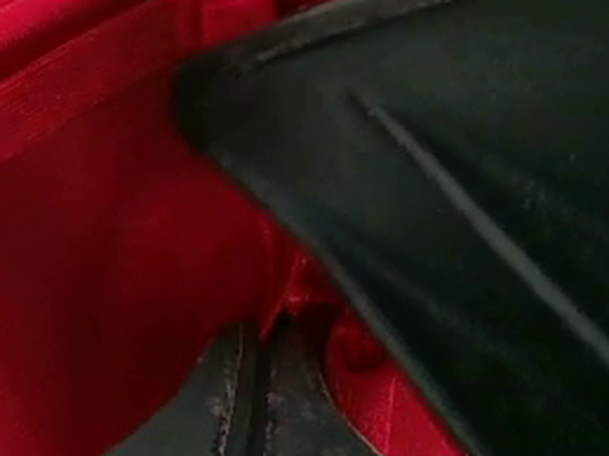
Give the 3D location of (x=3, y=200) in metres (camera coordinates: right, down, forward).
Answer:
(-0.038, -0.003, 0.117)

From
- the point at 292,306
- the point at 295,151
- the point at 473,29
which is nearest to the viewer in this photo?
the point at 473,29

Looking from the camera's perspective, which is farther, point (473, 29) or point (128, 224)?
point (128, 224)

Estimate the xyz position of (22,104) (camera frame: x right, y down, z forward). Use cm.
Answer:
(-3.5, -1.5, 11.3)

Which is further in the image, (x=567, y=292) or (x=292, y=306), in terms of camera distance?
(x=292, y=306)

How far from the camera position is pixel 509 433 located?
0.098m

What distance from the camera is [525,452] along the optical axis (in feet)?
0.319

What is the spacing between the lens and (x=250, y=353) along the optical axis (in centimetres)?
12.7

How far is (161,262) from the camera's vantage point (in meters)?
0.135

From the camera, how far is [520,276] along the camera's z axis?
0.306 ft

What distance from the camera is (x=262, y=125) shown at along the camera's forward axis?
0.378 ft

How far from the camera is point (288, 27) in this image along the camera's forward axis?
0.106m

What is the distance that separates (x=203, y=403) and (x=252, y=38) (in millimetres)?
44

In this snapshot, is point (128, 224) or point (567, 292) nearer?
point (567, 292)

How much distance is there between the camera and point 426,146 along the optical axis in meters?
0.097

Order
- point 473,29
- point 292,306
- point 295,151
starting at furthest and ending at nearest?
1. point 292,306
2. point 295,151
3. point 473,29

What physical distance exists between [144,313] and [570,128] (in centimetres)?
7.4

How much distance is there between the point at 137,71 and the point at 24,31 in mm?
16

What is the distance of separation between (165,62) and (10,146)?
23mm

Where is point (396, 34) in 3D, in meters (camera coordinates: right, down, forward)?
(0.009, -0.020, 0.096)

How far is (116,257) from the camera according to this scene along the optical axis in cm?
13.1
